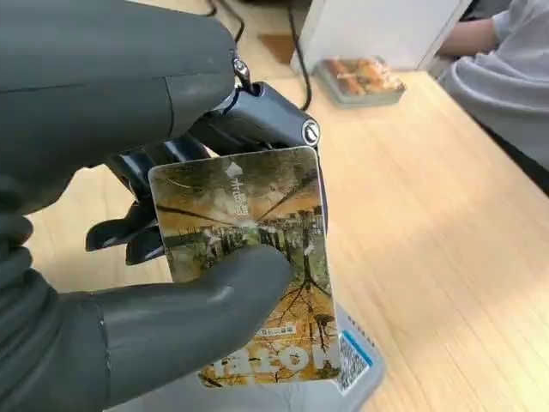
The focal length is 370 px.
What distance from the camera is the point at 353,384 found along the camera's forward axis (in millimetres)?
176

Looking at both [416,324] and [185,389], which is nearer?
[185,389]

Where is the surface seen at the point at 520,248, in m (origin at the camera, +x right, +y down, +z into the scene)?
(0.231, 0.040, 0.334)

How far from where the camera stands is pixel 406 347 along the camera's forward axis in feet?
0.75

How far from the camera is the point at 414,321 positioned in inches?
9.55

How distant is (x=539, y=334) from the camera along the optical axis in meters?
0.27

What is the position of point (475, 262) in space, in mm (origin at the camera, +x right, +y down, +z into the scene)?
(169, 47, 300)

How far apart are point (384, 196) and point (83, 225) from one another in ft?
0.74

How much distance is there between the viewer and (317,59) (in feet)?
1.23

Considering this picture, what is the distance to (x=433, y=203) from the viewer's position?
32.9 centimetres

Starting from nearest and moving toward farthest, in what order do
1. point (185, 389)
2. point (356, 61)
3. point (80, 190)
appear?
point (185, 389) → point (80, 190) → point (356, 61)

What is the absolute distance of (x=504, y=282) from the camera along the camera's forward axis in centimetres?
29.7

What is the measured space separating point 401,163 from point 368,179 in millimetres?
55

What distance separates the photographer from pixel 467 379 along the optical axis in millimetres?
228

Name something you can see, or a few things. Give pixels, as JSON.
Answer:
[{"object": "yellow-brown printed card", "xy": [249, 202]}]

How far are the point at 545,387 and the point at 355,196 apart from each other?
0.19 m

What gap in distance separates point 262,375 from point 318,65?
323 millimetres

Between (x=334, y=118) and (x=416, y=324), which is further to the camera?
(x=334, y=118)
